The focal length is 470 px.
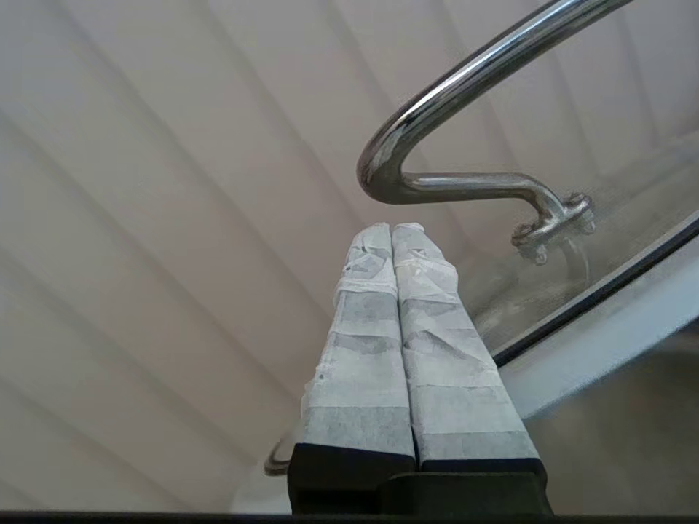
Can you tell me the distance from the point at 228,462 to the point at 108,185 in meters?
0.277

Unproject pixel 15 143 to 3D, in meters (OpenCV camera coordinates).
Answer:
(-0.209, -0.075, 0.295)

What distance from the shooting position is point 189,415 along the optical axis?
0.412 m

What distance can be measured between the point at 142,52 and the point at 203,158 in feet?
0.245

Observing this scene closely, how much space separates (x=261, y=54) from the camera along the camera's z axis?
32.1 centimetres

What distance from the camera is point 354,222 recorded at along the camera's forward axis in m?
0.391

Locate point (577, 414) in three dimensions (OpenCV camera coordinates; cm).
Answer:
(18.4, 12.4, 37.8)

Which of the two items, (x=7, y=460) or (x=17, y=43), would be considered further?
(x=7, y=460)

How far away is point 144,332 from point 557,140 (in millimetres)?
388

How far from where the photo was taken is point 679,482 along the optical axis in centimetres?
32.6

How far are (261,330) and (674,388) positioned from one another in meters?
0.328

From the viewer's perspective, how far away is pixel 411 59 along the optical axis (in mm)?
355

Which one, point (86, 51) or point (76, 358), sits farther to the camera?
point (76, 358)

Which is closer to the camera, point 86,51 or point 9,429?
point 86,51

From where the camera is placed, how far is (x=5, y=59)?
27.8 centimetres

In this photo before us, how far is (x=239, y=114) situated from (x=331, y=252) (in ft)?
0.427

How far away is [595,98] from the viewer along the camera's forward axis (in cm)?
41.9

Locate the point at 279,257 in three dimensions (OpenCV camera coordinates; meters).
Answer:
(-0.056, -0.003, 0.382)

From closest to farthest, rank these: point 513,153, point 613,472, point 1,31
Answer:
1. point 1,31
2. point 613,472
3. point 513,153

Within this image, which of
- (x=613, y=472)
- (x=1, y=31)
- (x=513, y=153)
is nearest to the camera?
(x=1, y=31)

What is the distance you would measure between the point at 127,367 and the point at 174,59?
9.29 inches

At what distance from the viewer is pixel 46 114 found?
29.5 centimetres

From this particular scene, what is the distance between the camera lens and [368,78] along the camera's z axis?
350mm
